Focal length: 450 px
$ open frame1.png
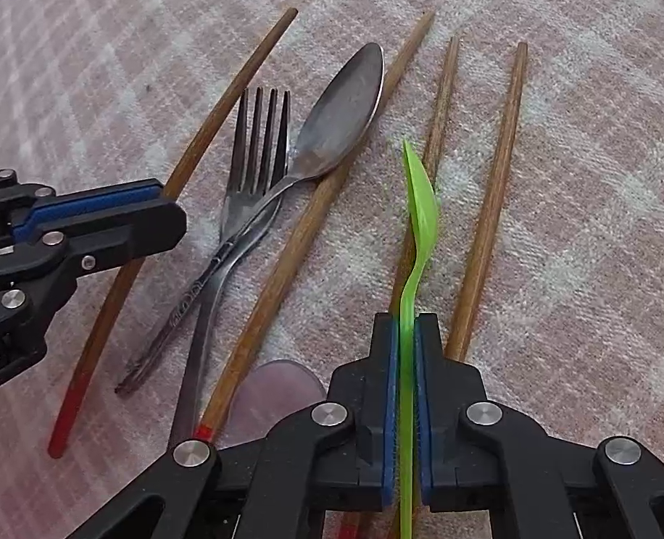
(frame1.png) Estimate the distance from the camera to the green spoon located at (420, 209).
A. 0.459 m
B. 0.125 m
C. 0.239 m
B. 0.125 m

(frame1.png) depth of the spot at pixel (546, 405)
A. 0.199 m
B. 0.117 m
B. 0.117 m

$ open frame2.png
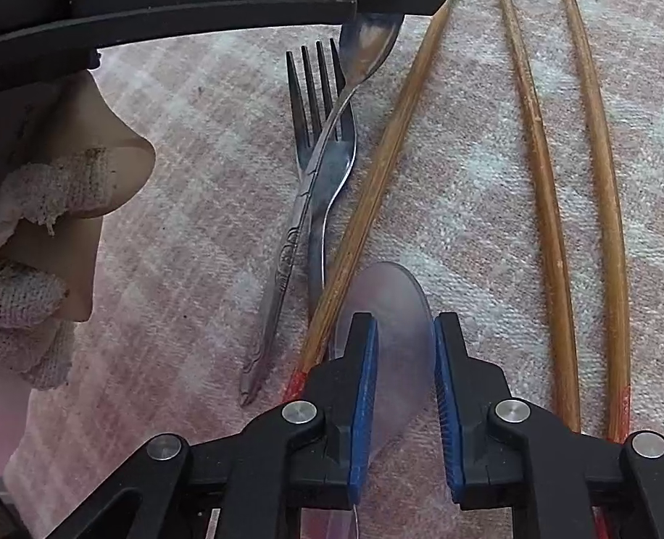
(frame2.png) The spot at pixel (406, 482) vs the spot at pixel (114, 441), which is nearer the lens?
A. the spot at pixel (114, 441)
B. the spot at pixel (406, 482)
B. the spot at pixel (406, 482)

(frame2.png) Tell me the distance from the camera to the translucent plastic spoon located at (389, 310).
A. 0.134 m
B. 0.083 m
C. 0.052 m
A. 0.134 m

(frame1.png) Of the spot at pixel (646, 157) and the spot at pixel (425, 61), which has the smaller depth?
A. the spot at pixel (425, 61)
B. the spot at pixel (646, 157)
B. the spot at pixel (646, 157)

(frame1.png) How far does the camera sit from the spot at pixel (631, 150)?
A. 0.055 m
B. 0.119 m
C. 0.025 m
B. 0.119 m

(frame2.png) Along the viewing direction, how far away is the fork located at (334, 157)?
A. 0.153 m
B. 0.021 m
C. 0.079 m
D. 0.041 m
A. 0.153 m

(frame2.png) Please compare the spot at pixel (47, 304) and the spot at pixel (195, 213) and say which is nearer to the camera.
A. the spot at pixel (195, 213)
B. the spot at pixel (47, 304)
B. the spot at pixel (47, 304)

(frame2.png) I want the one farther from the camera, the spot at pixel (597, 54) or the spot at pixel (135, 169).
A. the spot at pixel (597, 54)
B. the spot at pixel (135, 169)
A. the spot at pixel (597, 54)

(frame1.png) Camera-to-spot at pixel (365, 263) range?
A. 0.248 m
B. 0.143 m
B. 0.143 m

